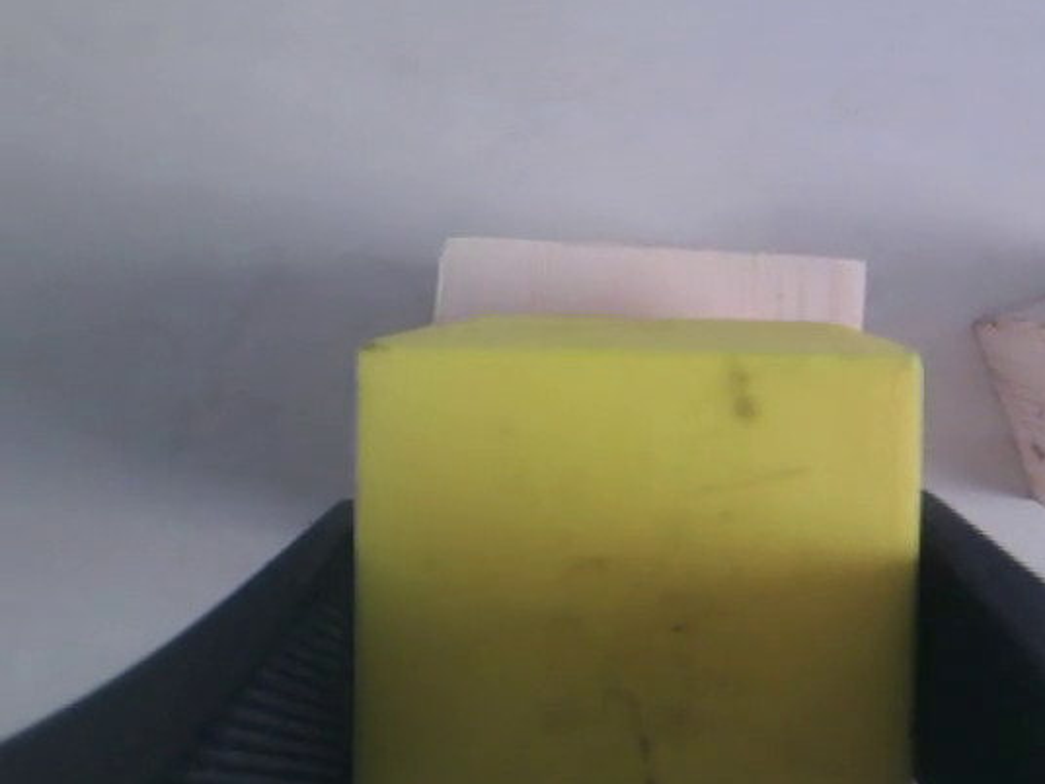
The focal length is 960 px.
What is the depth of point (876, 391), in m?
0.092
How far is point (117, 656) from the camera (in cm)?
26.6
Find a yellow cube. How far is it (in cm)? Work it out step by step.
Position in the image: (638, 533)
Opposite edges: (357, 561), (915, 561)
Apparent span = 915 - 357 = 558 px
True span ≈ 5.4 cm
Depth = focal length × true span / apparent span = 960 × 5.4 / 558 = 9.3 cm
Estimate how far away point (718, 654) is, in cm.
8.1
